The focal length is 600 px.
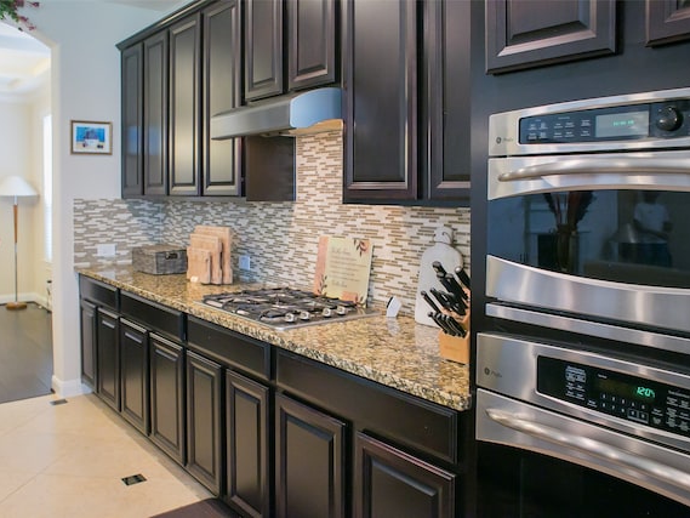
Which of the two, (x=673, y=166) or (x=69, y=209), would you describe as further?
(x=69, y=209)

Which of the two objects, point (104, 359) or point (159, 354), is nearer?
point (159, 354)

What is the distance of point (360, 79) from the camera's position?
220 cm

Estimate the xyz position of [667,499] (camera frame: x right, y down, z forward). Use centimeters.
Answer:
(58, 43, 108)

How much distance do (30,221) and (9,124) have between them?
129 cm

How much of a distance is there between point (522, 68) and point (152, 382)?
8.72 ft

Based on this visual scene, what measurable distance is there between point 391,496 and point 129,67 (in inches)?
146

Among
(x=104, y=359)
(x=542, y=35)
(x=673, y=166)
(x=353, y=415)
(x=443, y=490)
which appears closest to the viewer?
(x=673, y=166)

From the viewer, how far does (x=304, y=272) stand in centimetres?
319

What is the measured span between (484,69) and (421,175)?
66cm

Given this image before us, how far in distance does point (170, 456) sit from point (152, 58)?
2536mm

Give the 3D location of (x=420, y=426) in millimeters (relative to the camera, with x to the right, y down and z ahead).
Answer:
(203, 452, 1632)

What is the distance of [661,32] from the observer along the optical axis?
106 centimetres

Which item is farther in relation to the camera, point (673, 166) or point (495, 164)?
point (495, 164)

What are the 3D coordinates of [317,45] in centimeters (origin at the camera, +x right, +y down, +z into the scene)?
(-11, -86, 244)

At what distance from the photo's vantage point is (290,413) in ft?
7.15

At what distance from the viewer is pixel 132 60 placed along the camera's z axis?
4278 millimetres

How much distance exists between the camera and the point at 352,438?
6.25 feet

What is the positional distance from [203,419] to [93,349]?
1.74 m

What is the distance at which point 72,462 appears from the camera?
10.6 feet

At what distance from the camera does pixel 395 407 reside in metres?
1.71

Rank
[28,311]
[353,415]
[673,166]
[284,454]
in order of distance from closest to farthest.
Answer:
[673,166] < [353,415] < [284,454] < [28,311]

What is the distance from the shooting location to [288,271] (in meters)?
3.32
